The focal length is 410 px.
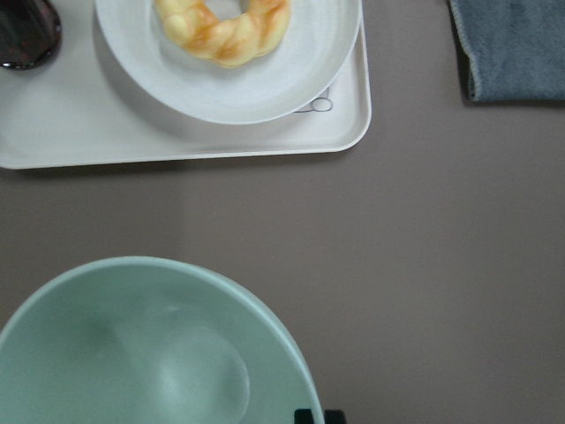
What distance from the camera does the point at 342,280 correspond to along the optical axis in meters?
0.330

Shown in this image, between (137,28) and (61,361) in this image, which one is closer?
(61,361)

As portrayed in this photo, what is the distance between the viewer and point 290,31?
0.328 meters

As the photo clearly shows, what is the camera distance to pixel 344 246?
33.2cm

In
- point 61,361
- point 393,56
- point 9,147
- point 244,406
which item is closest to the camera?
point 61,361

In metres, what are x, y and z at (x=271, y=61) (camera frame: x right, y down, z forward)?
(-0.010, -0.119, 0.325)

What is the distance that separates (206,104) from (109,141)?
0.078 m

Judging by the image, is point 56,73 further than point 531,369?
No

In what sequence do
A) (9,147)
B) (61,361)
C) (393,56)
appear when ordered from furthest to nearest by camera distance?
(393,56), (9,147), (61,361)

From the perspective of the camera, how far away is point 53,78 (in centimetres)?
30.7

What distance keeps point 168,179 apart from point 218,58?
99mm

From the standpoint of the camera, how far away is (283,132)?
327 mm

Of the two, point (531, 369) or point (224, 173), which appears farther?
point (531, 369)

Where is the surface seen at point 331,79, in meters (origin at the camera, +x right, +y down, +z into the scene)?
(0.037, -0.102, 0.316)

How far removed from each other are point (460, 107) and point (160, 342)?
302mm

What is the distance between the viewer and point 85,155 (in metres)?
0.306

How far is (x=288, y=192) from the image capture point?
1.074ft

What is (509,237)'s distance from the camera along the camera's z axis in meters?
0.351

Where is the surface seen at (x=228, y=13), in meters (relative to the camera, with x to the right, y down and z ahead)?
(-0.044, -0.155, 0.322)

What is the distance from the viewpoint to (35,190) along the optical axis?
0.304 m

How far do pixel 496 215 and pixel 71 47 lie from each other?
369mm

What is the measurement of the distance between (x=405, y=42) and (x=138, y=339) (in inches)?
12.03

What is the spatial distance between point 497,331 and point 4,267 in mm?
394
